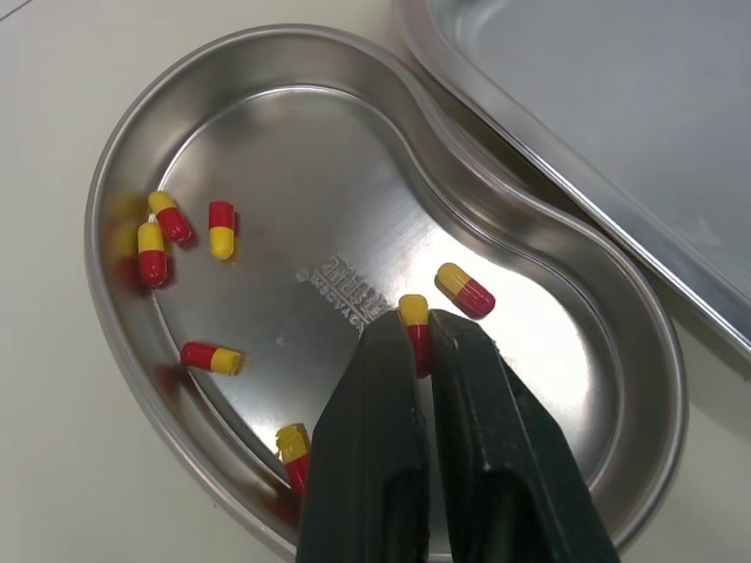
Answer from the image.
On the image's horizontal axis, does the red-yellow capsule at (475,302) fall left or right of the tray at (358,190)?
right
Which direction, right or left, gets the red-yellow capsule at (475,302) over to the pinched capsule at (153,257)?
left
Which direction on screen, down or up, brings the tray at (358,190) to the red-yellow capsule at (475,302)?
down
